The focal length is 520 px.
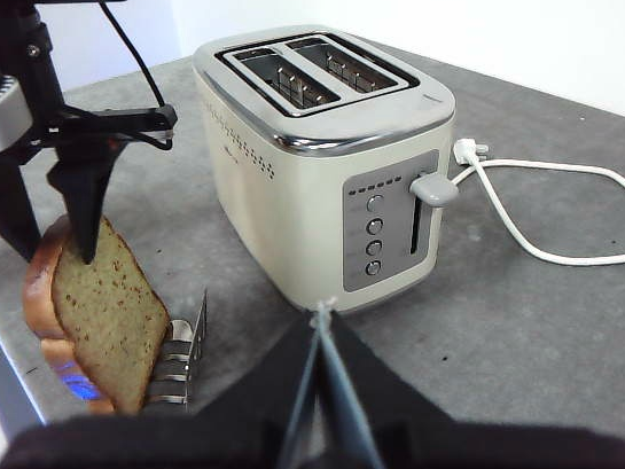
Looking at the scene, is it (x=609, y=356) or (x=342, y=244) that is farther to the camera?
(x=609, y=356)

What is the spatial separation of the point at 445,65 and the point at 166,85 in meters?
0.478

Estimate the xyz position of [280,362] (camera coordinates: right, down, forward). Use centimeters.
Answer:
(-0.6, 2.4, 9.8)

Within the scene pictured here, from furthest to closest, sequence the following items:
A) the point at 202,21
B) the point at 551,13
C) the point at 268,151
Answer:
the point at 202,21, the point at 551,13, the point at 268,151

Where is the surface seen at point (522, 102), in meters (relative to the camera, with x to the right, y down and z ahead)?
(0.315, -0.198, 0.764)

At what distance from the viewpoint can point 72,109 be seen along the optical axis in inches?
11.57

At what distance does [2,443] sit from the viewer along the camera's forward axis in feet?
1.241

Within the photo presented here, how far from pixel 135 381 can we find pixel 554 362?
0.316m

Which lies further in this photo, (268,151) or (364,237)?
(364,237)

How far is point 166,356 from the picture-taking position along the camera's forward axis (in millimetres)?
426

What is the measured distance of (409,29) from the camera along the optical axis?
3.053 ft

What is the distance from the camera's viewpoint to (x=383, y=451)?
0.069 metres

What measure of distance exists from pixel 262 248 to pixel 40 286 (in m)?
0.196

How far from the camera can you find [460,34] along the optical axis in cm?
86.0

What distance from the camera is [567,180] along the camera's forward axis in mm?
601

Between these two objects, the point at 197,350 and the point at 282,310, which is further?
the point at 282,310

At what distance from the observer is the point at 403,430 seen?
0.198 ft

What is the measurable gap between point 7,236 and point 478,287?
371 mm

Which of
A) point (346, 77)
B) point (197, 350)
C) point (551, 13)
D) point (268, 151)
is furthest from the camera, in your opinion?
point (551, 13)

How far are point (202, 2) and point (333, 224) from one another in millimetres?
1256

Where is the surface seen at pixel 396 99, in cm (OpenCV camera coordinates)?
(6.1, -9.9, 37.5)

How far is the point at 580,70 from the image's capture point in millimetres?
737

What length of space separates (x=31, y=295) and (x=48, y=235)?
1.47 inches
